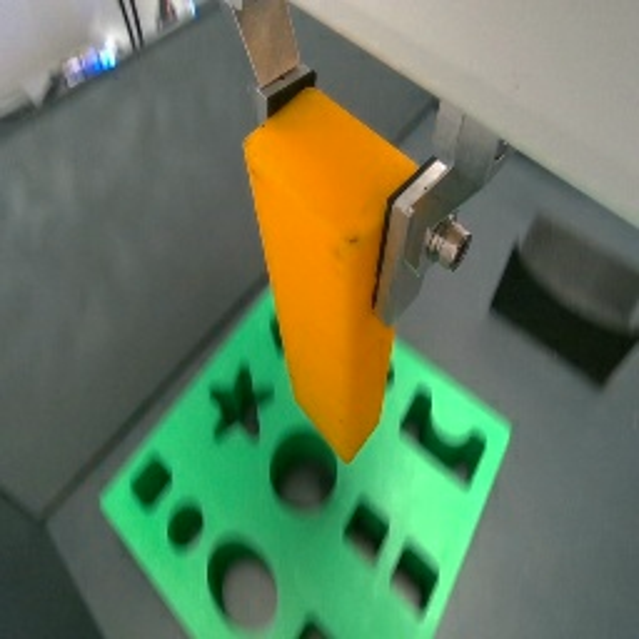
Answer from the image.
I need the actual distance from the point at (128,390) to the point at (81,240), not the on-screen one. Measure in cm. 11.2 cm
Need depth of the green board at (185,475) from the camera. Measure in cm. 30.0 cm
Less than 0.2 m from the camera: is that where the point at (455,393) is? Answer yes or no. no
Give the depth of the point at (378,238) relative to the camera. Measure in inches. 4.5 in
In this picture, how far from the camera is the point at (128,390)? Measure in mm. 373 mm
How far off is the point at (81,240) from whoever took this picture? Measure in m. 0.348 m
